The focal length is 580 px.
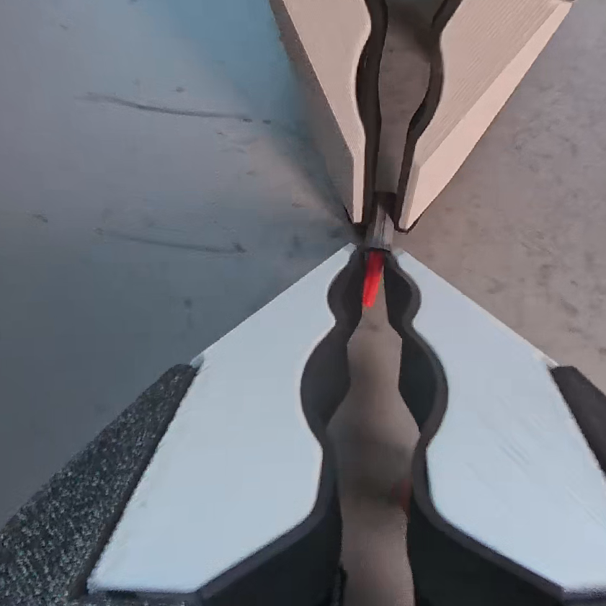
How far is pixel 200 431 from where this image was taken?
0.09 m

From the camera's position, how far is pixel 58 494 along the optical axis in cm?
7.8

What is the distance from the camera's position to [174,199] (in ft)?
0.53

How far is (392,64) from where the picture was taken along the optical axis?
16.7cm

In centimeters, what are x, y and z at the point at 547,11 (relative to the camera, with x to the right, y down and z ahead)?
(5.0, -5.8, 11.0)

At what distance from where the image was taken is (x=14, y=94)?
0.549 feet

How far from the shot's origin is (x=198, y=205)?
0.527ft

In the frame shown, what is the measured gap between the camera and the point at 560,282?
0.15 meters

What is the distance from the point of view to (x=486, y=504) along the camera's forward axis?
69mm

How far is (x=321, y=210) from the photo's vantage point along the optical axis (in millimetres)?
160
